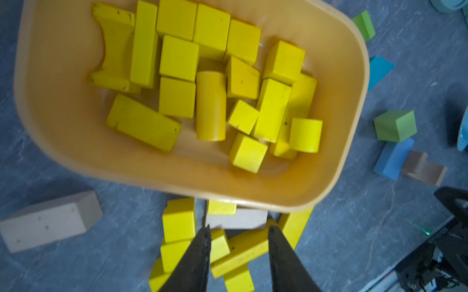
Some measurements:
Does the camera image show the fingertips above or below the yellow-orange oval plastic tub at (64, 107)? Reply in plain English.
In the camera image, the fingertips are below the yellow-orange oval plastic tub at (64, 107).

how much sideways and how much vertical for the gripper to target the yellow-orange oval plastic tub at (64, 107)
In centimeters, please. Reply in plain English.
Roughly 12.6 cm to the left and 5.6 cm up.

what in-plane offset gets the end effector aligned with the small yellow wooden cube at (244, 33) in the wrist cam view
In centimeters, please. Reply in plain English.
That's 0.8 cm to the right and 10.4 cm up.

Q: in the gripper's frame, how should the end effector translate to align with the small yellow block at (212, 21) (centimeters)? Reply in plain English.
Adjust 2.1 cm to the left and 11.2 cm up.

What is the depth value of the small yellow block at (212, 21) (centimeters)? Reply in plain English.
The camera is 14.2 cm from the small yellow block at (212, 21).

